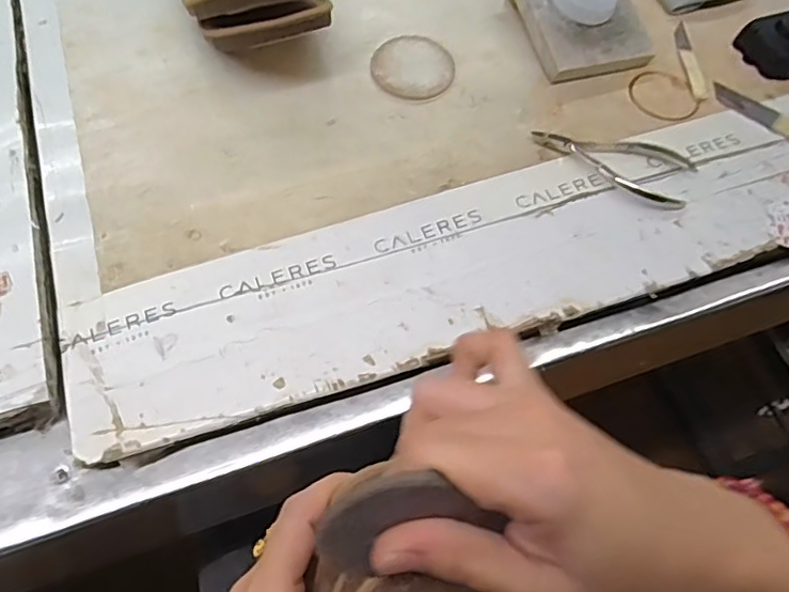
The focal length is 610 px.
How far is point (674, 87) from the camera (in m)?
0.427
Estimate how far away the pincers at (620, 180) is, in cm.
39.0
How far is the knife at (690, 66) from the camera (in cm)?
44.3
